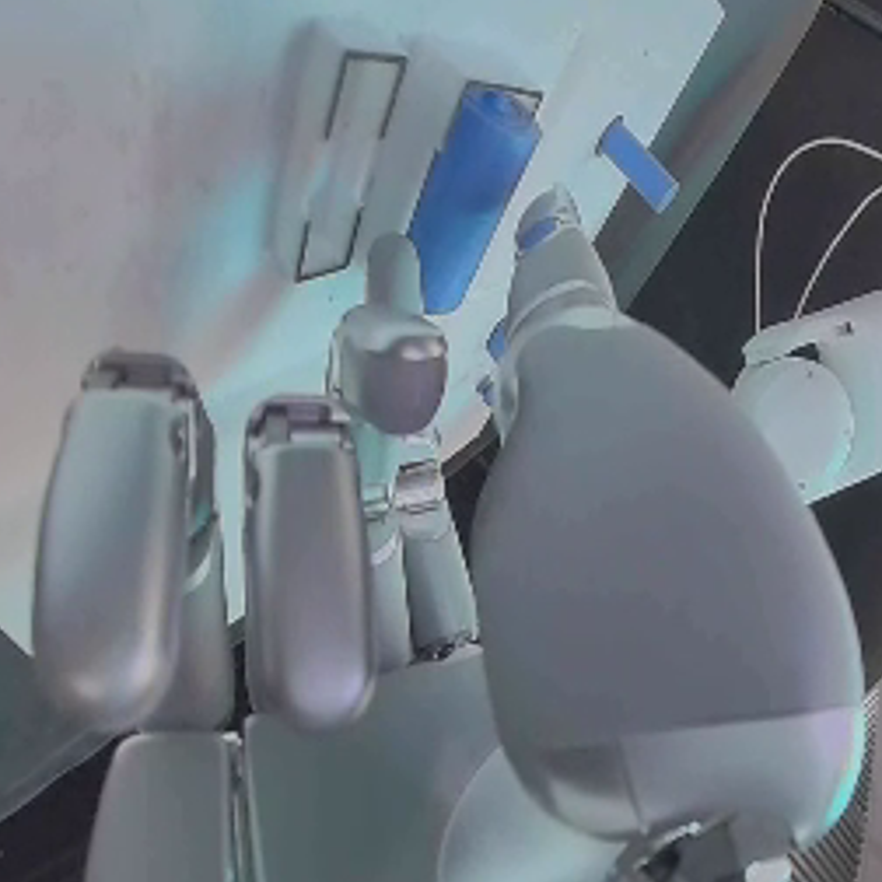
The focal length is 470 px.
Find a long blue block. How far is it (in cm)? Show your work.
Pixel: (467, 190)
Opposite edges: (427, 181), (501, 214)
Apparent size = sqrt((501 - 427)**2 + (214 - 181)**2) = 81 px
True size ~ 2.4 cm
Distance from the camera = focal length * true size / apparent size = 470 * 2.4 / 81 = 13.9 cm
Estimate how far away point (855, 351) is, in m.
0.278
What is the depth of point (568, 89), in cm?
18.4
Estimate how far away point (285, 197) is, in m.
0.112
